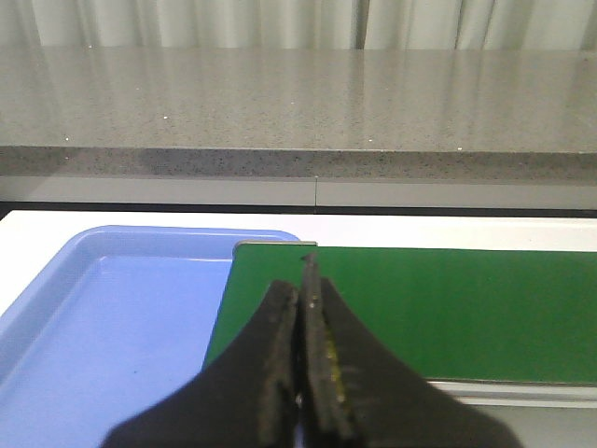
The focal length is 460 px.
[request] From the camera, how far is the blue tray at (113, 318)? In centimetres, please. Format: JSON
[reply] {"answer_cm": 44.0}
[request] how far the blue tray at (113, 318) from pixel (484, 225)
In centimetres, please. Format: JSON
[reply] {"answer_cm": 44.2}
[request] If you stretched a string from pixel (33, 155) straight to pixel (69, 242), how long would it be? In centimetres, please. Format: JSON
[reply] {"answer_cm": 16.1}
